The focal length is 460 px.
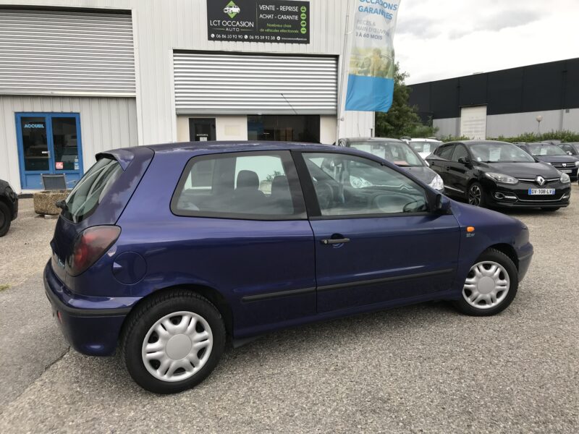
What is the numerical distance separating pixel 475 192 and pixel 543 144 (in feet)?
36.7

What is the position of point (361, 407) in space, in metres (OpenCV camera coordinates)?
(0.41, 1.09, 2.64)

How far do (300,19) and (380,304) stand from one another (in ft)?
40.3

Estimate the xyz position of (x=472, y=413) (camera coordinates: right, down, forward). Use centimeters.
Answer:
(102, 110, 257)

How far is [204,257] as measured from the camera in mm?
2768

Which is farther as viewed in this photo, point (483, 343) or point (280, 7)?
point (280, 7)

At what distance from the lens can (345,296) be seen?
3.27 metres

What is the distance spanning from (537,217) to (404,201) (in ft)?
22.4

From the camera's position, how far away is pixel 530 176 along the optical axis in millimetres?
8859

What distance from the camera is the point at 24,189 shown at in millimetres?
13180

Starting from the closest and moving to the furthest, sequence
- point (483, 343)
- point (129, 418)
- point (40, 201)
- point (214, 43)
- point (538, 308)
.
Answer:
point (129, 418) → point (483, 343) → point (538, 308) → point (40, 201) → point (214, 43)

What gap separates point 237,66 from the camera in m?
13.7

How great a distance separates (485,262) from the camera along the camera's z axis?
12.7 ft

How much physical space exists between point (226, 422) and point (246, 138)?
11.9 m

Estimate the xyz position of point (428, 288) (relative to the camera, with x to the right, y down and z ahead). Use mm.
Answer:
(1099, 562, 3627)

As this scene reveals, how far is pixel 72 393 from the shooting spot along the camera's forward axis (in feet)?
9.29

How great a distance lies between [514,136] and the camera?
4447cm

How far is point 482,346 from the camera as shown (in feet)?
11.0

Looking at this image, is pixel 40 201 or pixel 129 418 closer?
pixel 129 418

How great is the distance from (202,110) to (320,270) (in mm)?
11508

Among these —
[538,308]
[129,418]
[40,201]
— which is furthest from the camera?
[40,201]

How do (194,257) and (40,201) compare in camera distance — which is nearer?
(194,257)

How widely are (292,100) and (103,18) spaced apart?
19.2 feet
